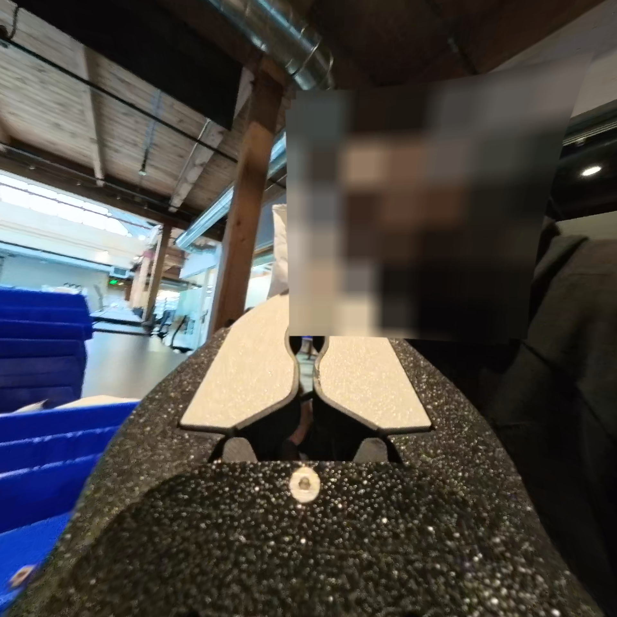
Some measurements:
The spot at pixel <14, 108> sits 3533mm from the camera.
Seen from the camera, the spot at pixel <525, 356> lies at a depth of 258mm.
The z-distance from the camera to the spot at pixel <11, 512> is 228mm.
